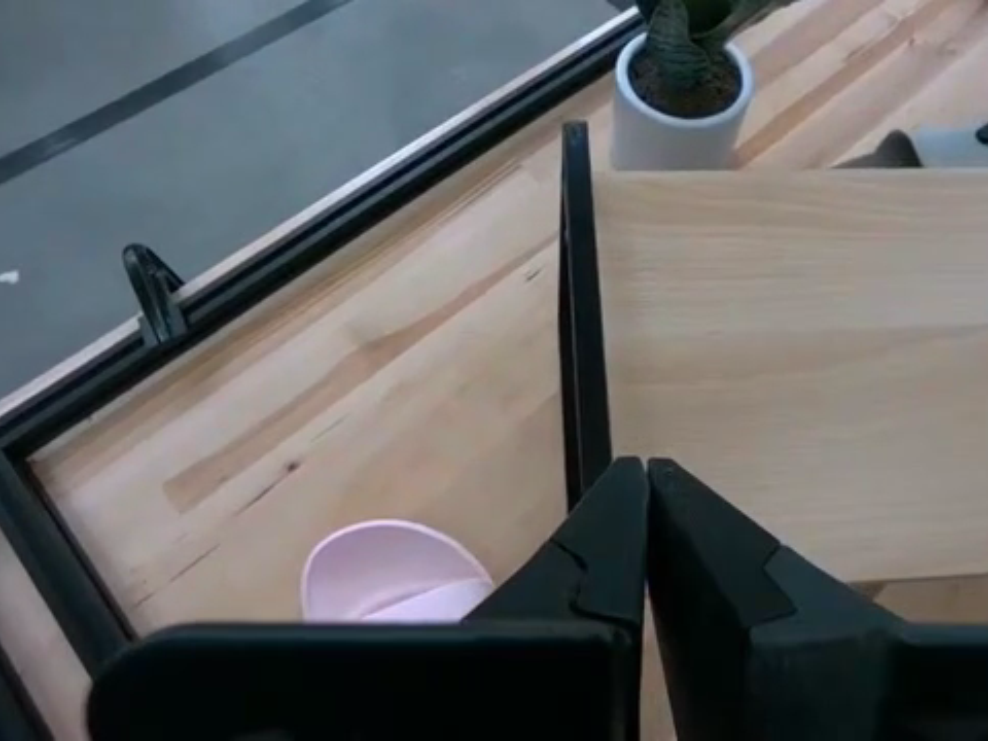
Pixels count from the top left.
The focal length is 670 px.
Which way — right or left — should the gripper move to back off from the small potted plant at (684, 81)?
Left.
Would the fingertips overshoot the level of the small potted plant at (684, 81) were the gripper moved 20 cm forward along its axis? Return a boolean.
False
